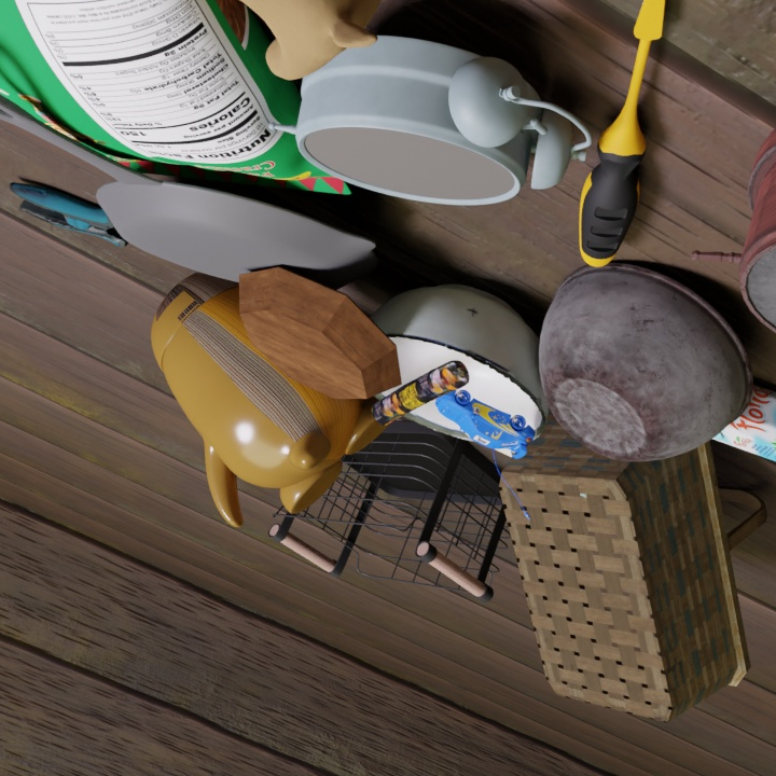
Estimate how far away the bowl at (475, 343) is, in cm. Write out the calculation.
Edge pixels: (384, 333), (534, 333)
Real span ≈ 11.2 cm
Span in pixels = 534 - 384 = 150 px
Focal length ≈ 990 px
Distance = focal length × real span / span in pixels = 990 × 11.2 / 150 = 73.9 cm
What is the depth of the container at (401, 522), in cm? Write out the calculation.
Edge pixels: (277, 512), (498, 548)
Real span ≈ 23.7 cm
Span in pixels = √((498 - 277)² + (548 - 512)²) = 224 px
Distance = focal length × real span / span in pixels = 990 × 23.7 / 224 = 104.7 cm
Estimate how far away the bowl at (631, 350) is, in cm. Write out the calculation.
Edge pixels: (538, 364), (749, 364)
Real span ≈ 13.6 cm
Span in pixels = 749 - 538 = 211 px
Distance = focal length × real span / span in pixels = 990 × 13.6 / 211 = 63.8 cm
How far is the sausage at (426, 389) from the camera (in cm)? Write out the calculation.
Edge pixels: (372, 416), (466, 368)
Real span ≈ 7.5 cm
Span in pixels = √((466 - 372)² + (416 - 368)²) = 106 px
Distance = focal length × real span / span in pixels = 990 × 7.5 / 106 = 70.0 cm
